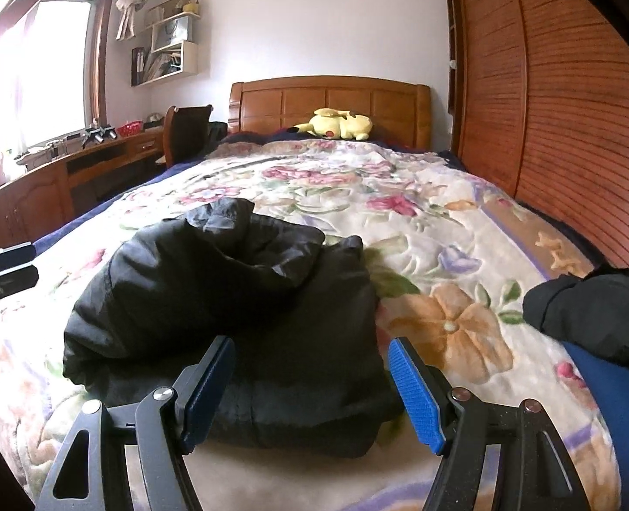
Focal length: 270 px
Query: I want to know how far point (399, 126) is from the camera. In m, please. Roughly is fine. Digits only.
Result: 1.58
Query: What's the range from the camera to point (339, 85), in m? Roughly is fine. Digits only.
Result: 1.56
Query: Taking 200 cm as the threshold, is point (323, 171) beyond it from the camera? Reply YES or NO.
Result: NO
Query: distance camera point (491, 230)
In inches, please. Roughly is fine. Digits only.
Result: 16
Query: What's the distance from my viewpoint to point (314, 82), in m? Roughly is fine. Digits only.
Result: 1.58
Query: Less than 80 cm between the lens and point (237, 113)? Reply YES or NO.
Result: NO
